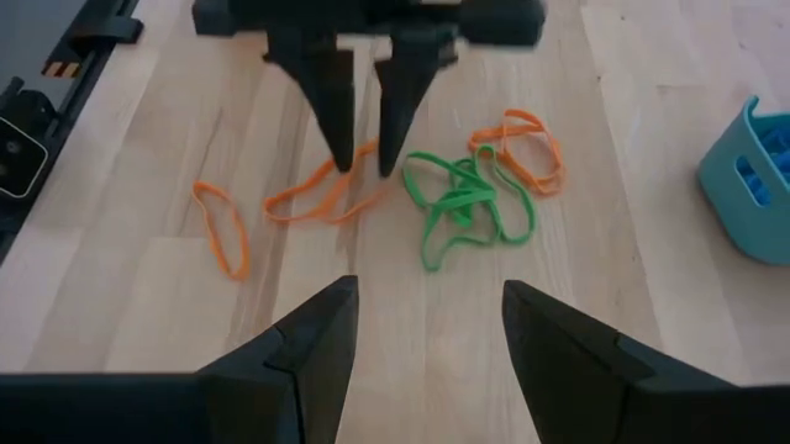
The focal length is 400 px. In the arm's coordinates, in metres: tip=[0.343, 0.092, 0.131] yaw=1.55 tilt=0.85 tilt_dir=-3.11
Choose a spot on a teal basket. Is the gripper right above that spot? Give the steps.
Teal basket: at (754, 185)
Where the gripper would land: (427, 368)
Gap right in the image ≈ 0.201 m
Gap up in the image ≈ 0.099 m
Image right, in the arm's axes = (cos(yaw), sin(yaw)) = (cos(1.55), sin(1.55)) = (0.021, 1.000)
Image up, in the arm's axes = (-sin(yaw), cos(yaw)) = (-1.000, 0.021)
Move = gap right * image right + gap up * image up = 0.201 * (0.021, 1.000) + 0.099 * (-1.000, 0.021) = (-0.095, 0.203) m
New position = tip + move = (0.343, 0.092) + (-0.095, 0.203) = (0.248, 0.295) m
Distance to move = sqrt((-0.095)^2 + 0.203^2) = 0.224 m
Lined up (within 0.02 m)? 0.224 >= 0.02, so no
